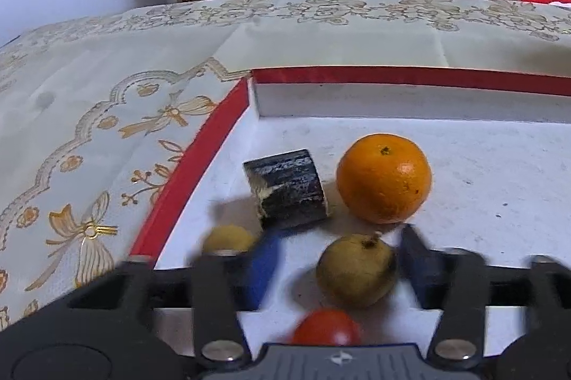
Input: hey, in this photo is the brownish-yellow fruit @ (357, 276) on the left or right side of the red-rimmed white tray @ (195, 152)?
Output: Right
Input: To get the red-rimmed white tray @ (195, 152) over to the red tomato @ (325, 326), would it have to move closer to the camera or farther from the camera?
Output: Closer
Input: The gripper's maximum opening is 1 cm. Is the brownish-yellow fruit @ (357, 276) narrow enough to go between the fingers?
Output: No
Input: left or right: which way does the red-rimmed white tray @ (195, 152) go to reach the red tomato @ (325, 326)?
Output: Right
Input: From what you can see on screen, is the red tomato @ (325, 326) up or down from the red-rimmed white tray @ (195, 152)?
Output: Down
Input: To bring the brownish-yellow fruit @ (357, 276) over to the red-rimmed white tray @ (195, 152), does the robot need to move it down or up in the image?
Output: Up
